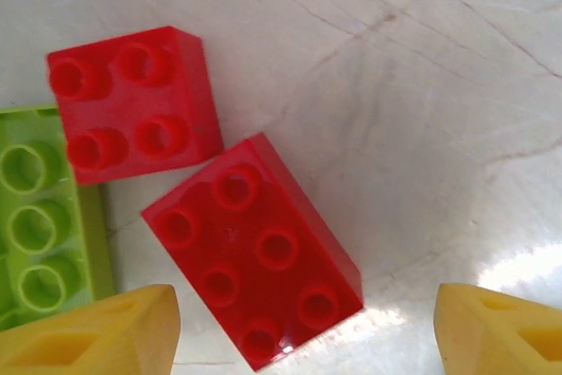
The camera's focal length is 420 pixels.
**Question:** Suppose the robot picks up the lime green lego near (34, 222), then the red six-stud lego near (253, 254). Which way does its hand move between the picks, right or left?
**Answer:** right

**Question:** Seen from behind a backlit sign showing this photo, does the red six-stud lego near (253, 254) appear to the right or left of the red four-stud lego near (134, 104)?
**Answer:** left

**Question:** Sweeping your gaze up the frame from its lower edge, which would you notice first, the red six-stud lego near (253, 254) or the red four-stud lego near (134, 104)?
**Answer:** the red six-stud lego

**Question:** Cutting a strip off one side of this photo to lose the lime green lego near (34, 222) but keep the red four-stud lego near (134, 104), which side should I cut, right or left?
**Answer:** left

